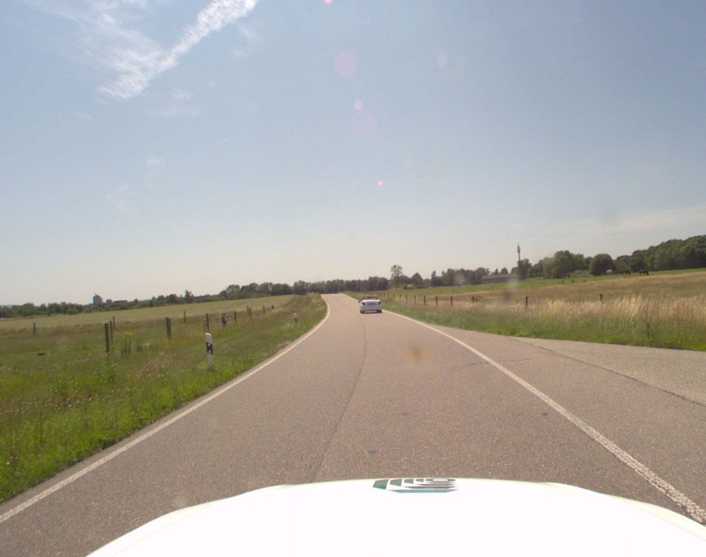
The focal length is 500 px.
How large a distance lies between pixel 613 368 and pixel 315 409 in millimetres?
5705

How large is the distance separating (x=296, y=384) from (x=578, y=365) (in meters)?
5.43

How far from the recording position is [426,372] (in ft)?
31.2

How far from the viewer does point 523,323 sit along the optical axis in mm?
17443

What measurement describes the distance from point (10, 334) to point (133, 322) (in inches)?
436

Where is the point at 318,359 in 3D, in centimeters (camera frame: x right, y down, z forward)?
(-81, 208, 1312)

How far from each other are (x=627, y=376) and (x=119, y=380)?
9.53 m

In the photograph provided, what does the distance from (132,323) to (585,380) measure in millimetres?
57491

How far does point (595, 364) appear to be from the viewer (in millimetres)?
9454

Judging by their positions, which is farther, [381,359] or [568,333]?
[568,333]

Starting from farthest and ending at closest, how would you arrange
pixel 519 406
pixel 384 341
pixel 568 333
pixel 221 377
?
pixel 384 341
pixel 568 333
pixel 221 377
pixel 519 406

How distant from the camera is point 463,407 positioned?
650cm

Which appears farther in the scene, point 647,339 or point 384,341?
point 384,341

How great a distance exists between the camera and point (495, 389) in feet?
24.3

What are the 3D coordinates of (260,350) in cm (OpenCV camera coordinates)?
(-316, 253, 1829)

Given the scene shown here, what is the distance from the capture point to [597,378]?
7848 millimetres

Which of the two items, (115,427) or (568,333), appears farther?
(568,333)

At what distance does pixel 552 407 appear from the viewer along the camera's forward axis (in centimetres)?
610

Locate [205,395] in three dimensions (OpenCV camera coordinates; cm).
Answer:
(-271, 218, 983)

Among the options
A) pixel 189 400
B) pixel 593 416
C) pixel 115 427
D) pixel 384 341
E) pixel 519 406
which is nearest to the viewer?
pixel 593 416

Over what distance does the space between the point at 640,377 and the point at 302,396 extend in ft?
18.4

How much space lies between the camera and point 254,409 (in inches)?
305

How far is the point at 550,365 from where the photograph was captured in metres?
9.68
